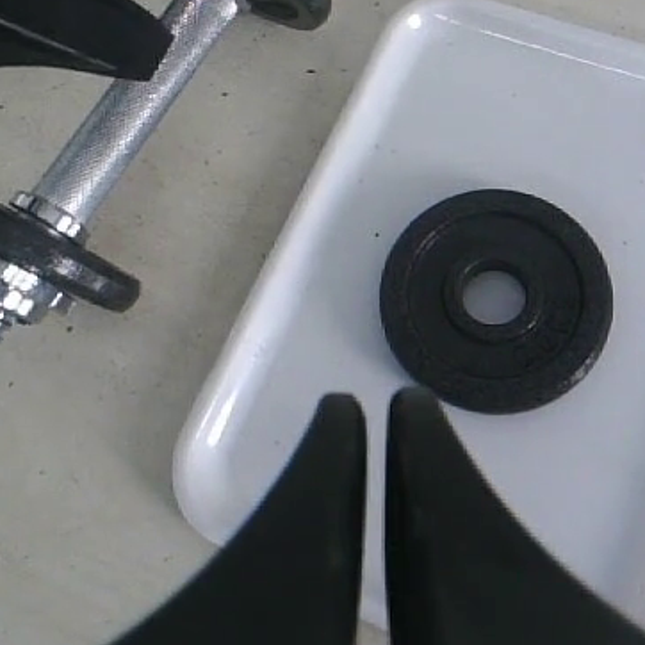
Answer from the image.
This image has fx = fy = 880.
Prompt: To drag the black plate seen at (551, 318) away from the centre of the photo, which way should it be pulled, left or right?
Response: right

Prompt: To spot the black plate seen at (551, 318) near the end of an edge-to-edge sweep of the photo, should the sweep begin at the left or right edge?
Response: left

